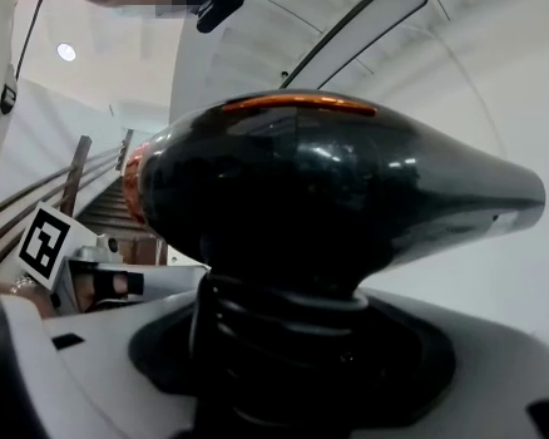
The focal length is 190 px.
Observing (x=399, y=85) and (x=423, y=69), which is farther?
(x=399, y=85)

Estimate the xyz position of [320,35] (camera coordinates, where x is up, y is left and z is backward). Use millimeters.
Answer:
(1186, -263, -870)

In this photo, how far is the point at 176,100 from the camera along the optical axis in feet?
4.071

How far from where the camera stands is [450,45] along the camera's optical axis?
0.553m

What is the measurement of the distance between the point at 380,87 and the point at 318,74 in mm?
585

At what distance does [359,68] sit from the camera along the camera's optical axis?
1.105 m

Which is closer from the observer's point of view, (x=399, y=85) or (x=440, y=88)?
(x=440, y=88)

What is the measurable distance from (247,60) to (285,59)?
277 millimetres

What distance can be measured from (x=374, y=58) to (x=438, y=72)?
51.0 centimetres

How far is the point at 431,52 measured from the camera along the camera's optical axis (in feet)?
2.197

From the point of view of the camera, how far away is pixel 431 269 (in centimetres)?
78.4

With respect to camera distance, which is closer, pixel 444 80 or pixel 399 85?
pixel 444 80

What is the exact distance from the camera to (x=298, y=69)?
85.7 centimetres

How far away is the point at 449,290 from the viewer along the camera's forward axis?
0.689m

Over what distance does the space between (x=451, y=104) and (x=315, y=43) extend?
0.958 meters

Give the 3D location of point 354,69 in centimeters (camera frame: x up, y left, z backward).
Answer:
(117.2, -60.1, -112.5)

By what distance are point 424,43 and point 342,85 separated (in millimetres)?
737

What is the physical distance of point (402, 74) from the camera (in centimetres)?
88.2

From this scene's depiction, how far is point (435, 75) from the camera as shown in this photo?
2.274 ft

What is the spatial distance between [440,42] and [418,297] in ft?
5.223

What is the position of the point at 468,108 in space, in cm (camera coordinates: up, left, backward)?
(55.1, -99.0, -57.1)
